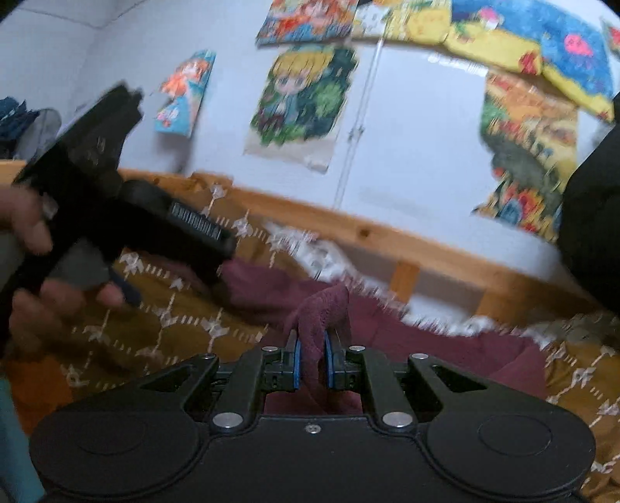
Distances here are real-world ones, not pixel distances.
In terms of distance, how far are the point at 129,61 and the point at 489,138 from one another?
1.572 meters

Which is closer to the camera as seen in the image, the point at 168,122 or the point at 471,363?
the point at 471,363

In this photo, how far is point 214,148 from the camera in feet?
2.572

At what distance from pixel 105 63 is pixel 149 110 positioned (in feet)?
2.755

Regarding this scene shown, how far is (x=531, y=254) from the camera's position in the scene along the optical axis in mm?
504

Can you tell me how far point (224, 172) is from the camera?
77.5 centimetres

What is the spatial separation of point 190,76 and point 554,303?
1123 millimetres

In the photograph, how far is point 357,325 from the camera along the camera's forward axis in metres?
0.400

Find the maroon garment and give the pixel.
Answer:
(321, 310)

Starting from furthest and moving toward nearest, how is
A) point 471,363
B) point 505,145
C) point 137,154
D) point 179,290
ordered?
point 137,154
point 505,145
point 179,290
point 471,363

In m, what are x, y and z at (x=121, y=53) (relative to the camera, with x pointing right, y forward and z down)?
(-1.047, 0.979, -1.164)

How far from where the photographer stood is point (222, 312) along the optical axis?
40.1 centimetres

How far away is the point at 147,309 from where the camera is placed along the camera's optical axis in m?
0.326

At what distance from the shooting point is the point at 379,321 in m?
0.423

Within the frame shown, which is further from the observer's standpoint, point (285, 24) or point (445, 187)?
point (285, 24)

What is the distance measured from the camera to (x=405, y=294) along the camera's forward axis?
1.846 feet

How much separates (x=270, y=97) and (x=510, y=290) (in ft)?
2.497

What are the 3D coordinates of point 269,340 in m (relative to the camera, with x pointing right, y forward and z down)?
(-0.059, 0.375, 0.099)
